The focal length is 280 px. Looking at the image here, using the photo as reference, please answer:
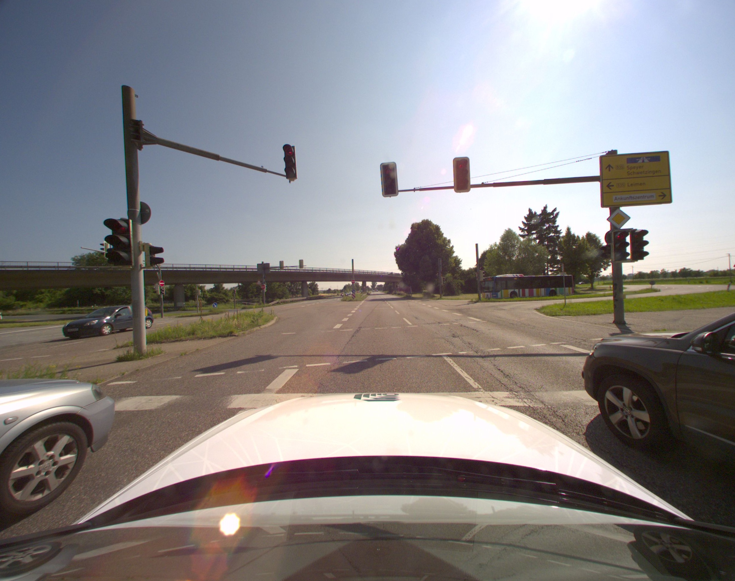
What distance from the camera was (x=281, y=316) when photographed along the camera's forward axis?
18747 millimetres

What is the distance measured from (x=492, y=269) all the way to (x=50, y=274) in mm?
64484

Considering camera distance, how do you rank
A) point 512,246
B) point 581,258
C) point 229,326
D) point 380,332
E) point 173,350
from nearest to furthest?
point 173,350, point 380,332, point 229,326, point 512,246, point 581,258

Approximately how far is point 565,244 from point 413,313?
50.1 meters

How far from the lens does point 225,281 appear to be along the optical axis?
54966 millimetres

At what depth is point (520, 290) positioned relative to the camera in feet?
109

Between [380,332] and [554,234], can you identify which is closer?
[380,332]

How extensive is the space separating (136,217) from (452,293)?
61.2 metres

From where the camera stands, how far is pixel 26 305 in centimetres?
7337

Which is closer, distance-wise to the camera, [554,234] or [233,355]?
[233,355]

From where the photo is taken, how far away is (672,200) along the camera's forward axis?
10473 millimetres

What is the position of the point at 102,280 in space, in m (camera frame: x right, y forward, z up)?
(-40.93, 41.63, 1.21)

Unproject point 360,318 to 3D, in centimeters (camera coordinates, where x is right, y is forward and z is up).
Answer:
(-70, 1563, -165)

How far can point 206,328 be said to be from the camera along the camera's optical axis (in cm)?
1038

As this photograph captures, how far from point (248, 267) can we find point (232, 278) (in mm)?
4225

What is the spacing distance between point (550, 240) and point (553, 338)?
58.2m

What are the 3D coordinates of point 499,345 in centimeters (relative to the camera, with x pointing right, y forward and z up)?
(338, 732, -148)

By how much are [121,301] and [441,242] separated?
81998mm

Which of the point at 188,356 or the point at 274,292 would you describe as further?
the point at 274,292

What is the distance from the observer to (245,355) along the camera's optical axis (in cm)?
686

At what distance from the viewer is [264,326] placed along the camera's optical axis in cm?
1243

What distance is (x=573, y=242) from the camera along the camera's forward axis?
171 ft

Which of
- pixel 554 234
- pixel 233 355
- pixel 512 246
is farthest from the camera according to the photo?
pixel 554 234
